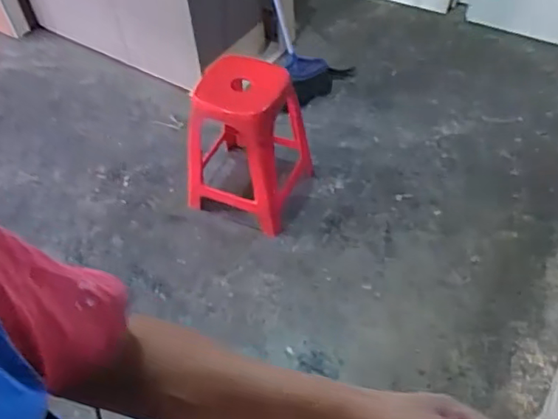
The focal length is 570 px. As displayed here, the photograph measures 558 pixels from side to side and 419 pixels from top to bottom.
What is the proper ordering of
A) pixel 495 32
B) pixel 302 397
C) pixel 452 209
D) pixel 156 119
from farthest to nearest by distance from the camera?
pixel 495 32 → pixel 156 119 → pixel 452 209 → pixel 302 397

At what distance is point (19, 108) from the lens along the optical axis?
2.259 metres

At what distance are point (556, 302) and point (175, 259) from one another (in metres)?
1.133

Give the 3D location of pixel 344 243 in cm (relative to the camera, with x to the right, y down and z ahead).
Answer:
(20.8, 10.9, 181.1)

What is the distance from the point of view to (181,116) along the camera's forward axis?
2.203 m

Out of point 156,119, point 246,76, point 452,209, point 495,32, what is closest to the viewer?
point 246,76

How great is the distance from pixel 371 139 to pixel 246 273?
72.0cm

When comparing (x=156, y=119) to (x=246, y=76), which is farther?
(x=156, y=119)

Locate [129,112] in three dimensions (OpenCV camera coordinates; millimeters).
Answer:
(-576, -374, 2195)

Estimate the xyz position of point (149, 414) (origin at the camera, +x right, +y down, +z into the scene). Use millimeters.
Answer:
(-109, 173, 480)

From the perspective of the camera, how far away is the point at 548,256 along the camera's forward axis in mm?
1711

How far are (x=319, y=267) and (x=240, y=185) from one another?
0.467 meters

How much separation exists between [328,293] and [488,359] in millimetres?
478

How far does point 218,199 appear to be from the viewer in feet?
6.020

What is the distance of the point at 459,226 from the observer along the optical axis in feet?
5.945

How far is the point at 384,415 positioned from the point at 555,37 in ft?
7.718

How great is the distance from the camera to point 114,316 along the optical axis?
1.418 feet

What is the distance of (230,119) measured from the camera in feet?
5.219

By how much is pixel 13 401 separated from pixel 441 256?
1.601 metres

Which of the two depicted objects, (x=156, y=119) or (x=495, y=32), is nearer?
(x=156, y=119)

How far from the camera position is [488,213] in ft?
6.002

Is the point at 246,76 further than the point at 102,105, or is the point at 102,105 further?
the point at 102,105

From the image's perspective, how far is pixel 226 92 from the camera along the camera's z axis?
1672 millimetres
